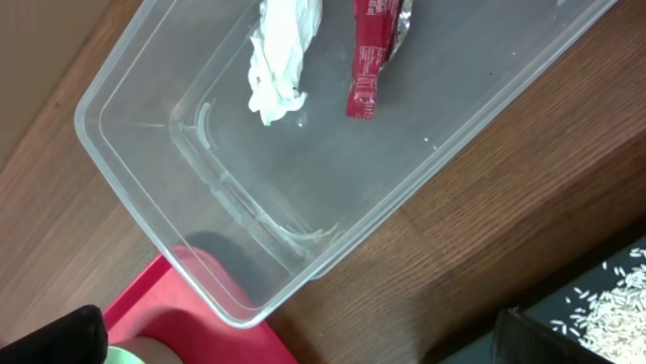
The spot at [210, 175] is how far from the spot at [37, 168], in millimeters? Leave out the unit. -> 222
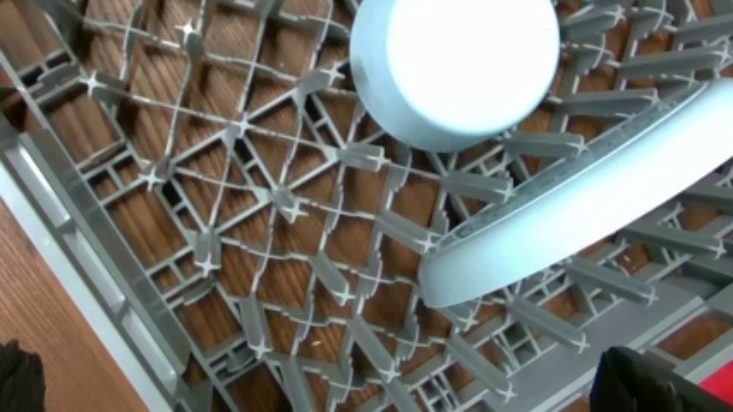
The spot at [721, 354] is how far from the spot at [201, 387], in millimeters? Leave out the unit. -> 318
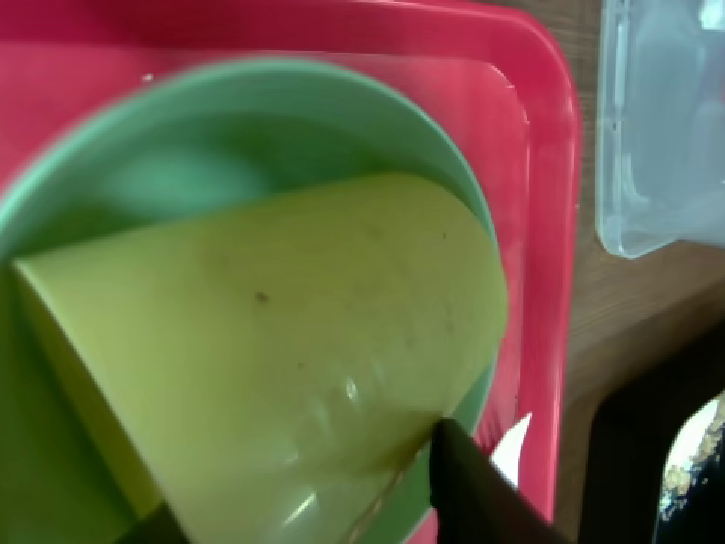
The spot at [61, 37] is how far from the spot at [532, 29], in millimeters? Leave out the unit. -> 143
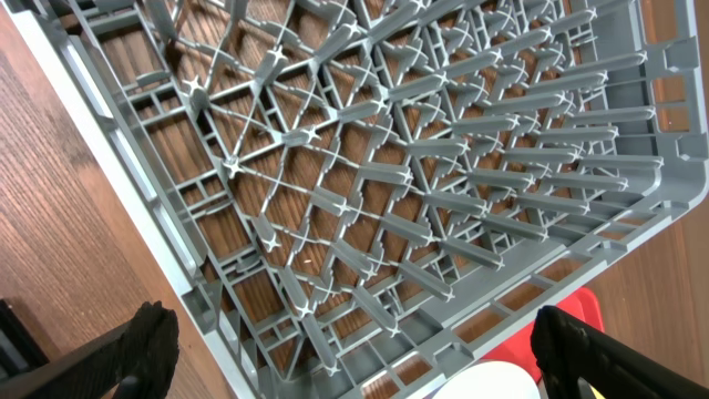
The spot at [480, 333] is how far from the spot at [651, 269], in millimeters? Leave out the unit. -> 383
